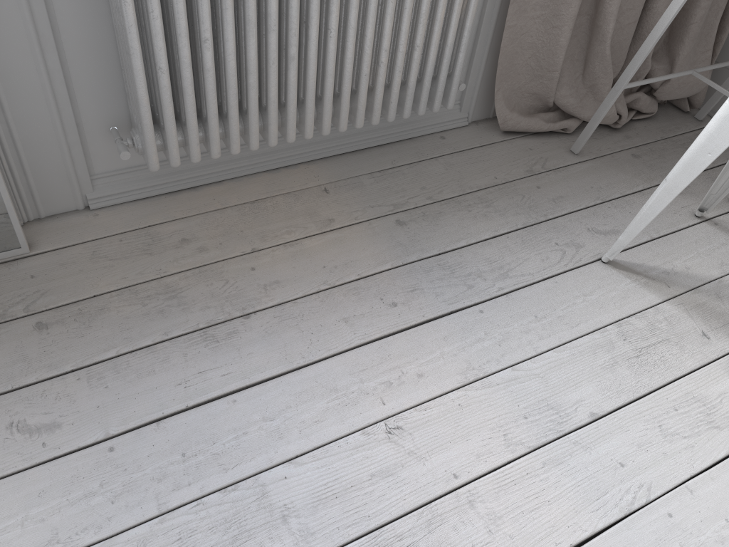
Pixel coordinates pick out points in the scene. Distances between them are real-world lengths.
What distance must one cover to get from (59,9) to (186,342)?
27.3 inches

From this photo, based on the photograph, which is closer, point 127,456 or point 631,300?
point 127,456

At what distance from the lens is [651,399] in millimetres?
1294

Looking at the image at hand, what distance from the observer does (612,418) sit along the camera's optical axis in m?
1.25

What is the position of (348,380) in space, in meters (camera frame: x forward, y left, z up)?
(1.25, 0.03, -0.22)

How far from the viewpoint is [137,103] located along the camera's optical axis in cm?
129

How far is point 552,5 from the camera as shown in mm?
1686

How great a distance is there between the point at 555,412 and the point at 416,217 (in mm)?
610

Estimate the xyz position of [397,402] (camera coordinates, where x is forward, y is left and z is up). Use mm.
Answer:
(1226, -64, -254)

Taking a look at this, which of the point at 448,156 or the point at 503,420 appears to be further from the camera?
the point at 448,156

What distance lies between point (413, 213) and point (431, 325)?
37 cm

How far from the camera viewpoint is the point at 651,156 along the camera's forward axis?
1.94m

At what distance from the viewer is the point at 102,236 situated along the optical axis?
1461 mm

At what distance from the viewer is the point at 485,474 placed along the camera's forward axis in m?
1.15

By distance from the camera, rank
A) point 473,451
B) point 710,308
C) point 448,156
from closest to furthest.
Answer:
point 473,451
point 710,308
point 448,156

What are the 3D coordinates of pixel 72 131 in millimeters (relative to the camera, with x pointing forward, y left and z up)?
(1382, 638, 306)

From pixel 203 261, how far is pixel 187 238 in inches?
3.4

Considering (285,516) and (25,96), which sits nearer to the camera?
(285,516)

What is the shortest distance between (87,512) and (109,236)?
66 cm

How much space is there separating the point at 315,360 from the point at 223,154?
65 centimetres

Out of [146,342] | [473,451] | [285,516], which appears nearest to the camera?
[285,516]

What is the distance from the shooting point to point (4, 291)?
1317mm

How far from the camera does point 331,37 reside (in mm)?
1401
